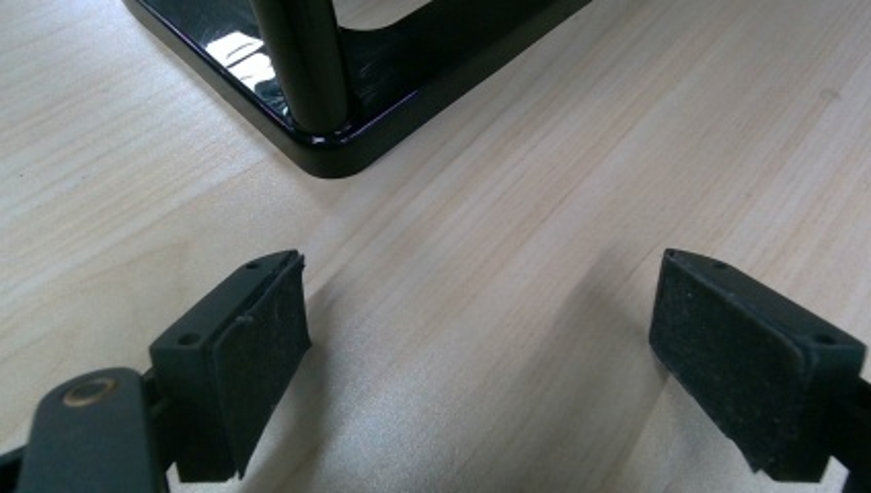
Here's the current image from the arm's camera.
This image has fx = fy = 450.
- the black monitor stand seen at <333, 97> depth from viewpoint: 4.3in
